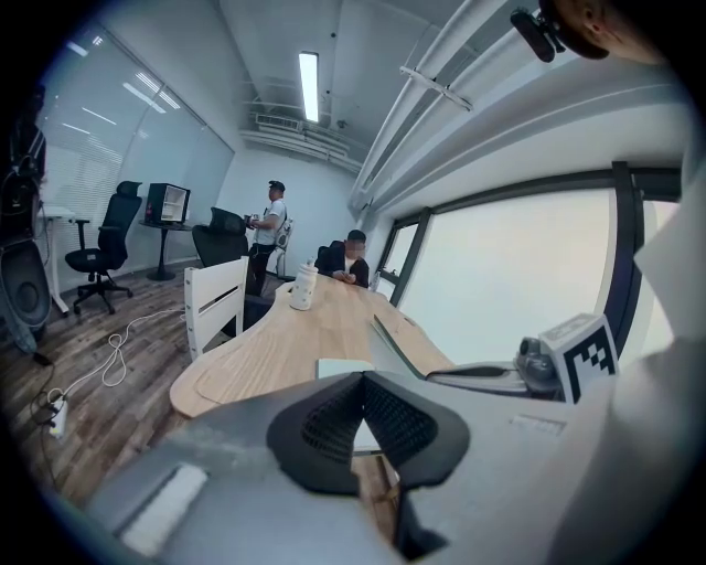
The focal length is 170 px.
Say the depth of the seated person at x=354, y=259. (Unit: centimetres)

Maybe 163 cm.

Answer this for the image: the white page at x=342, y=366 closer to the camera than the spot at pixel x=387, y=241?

Yes.

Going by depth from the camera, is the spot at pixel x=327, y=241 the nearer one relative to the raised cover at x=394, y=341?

No.

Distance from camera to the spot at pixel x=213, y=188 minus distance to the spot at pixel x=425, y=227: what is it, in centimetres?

The gap is 76 cm.

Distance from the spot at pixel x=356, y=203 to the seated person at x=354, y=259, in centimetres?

Straight line: 195 cm.

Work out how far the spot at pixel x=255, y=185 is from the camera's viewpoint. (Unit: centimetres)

Roughly 282 cm.

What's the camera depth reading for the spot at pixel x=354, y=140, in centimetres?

About 254 cm from the camera.

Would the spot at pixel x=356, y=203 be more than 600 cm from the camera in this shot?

No.

